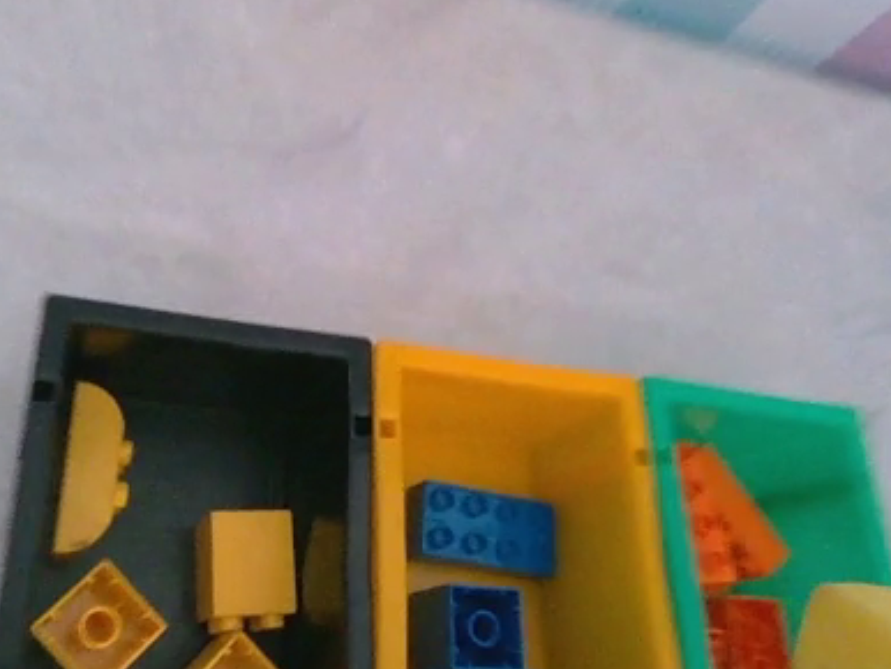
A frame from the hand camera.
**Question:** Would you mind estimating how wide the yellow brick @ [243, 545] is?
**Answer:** About 37 mm.

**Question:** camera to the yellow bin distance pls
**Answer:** About 411 mm from the camera.

